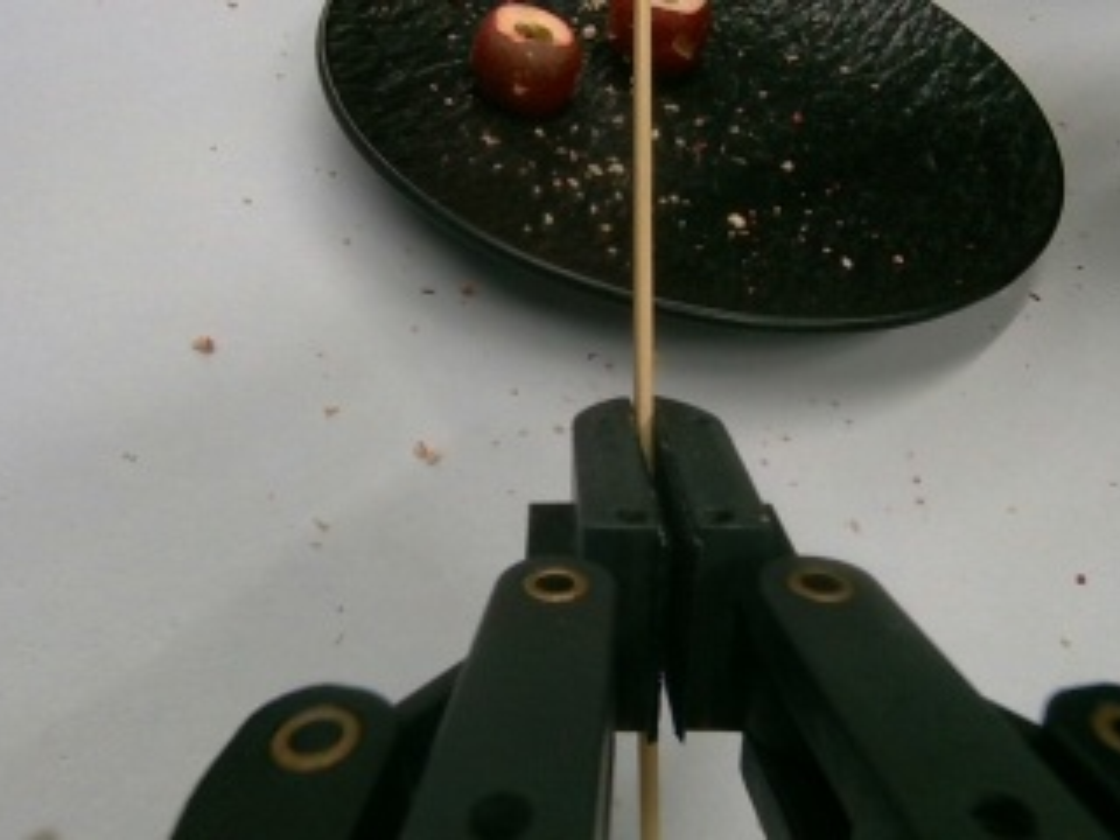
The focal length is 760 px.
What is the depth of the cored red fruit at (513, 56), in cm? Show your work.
True span: about 2.9 cm
Edges: (472, 46), (577, 73)
Apparent span = sqrt((577 - 472)^2 + (73 - 46)^2) = 108 px
Distance from the camera = focal length * true span / apparent span = 760 * 2.9 / 108 = 20.4 cm
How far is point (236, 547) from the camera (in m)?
0.136
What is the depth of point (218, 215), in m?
0.185
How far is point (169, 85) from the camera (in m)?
0.212
